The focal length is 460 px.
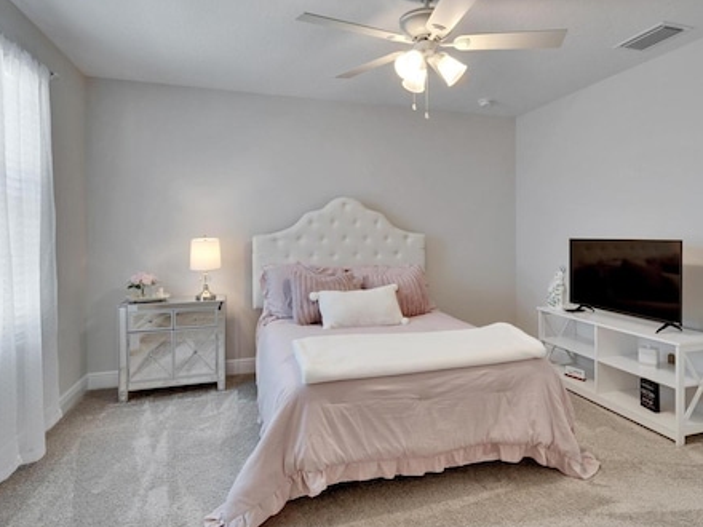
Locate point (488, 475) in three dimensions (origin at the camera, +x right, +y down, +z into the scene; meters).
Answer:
(0.72, 1.10, 2.40)

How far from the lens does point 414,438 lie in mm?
2235

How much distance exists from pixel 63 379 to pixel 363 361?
243 centimetres

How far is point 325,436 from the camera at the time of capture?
84.2 inches

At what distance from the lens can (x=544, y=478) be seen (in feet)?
7.67

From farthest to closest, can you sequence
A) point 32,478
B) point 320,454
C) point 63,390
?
point 63,390 > point 32,478 > point 320,454

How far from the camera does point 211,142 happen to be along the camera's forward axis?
4032mm

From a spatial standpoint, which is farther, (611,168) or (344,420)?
(611,168)

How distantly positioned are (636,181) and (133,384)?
4.11 m

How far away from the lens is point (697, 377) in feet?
8.66

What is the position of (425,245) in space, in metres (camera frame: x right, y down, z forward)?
(0.77, -0.19, 4.54)

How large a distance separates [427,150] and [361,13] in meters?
2.12

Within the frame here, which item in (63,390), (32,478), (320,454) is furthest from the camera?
(63,390)

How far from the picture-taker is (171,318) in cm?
364

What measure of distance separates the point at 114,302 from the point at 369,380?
269cm

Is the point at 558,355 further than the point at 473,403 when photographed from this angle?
Yes

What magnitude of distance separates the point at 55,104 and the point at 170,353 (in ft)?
6.37

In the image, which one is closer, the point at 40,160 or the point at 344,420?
the point at 344,420

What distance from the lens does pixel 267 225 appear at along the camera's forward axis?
4.17 meters

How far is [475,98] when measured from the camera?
4033 millimetres

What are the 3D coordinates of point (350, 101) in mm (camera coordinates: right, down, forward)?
(7, -1539, 4232)

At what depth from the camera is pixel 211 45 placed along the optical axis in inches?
120

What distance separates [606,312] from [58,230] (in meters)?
4.06
